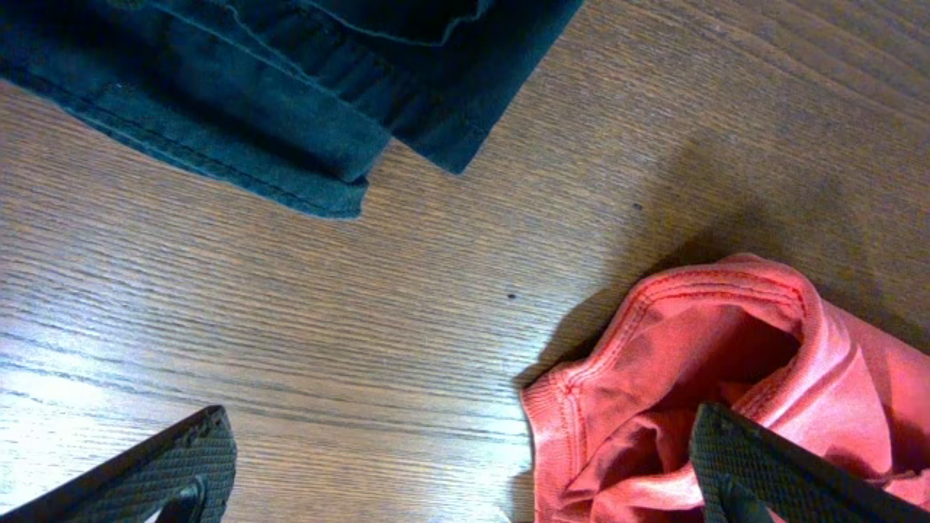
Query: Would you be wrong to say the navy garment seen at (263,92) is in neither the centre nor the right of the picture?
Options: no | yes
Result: no
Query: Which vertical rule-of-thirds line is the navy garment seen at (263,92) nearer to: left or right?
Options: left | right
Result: left
